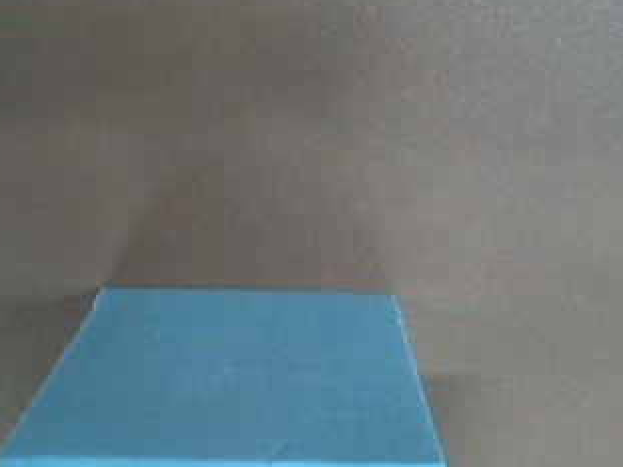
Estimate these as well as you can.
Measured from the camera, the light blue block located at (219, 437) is 114 mm away.
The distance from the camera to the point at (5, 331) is 163 mm.
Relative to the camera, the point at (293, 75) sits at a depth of 145 mm.
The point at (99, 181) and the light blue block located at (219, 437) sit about 62 mm from each other.
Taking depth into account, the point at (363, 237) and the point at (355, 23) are 43 mm apart.
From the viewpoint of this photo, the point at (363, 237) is 157 mm away.
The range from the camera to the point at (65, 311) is 162 mm.
